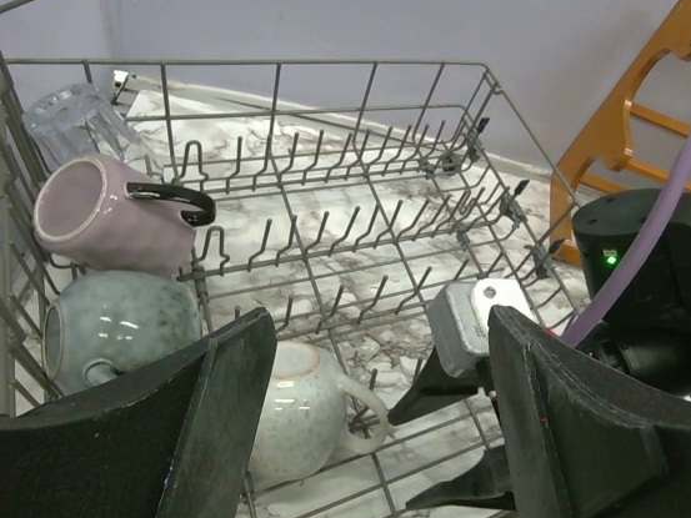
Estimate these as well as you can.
Which half, top or bottom, does the handle at <201, 217> occupy after the frame is given a three-quarter turn anticlockwise? Top
Turn the image a quarter turn counterclockwise. Which of the pink mug at <104, 217> or the speckled grey mug at <115, 321> would then be further left? The pink mug
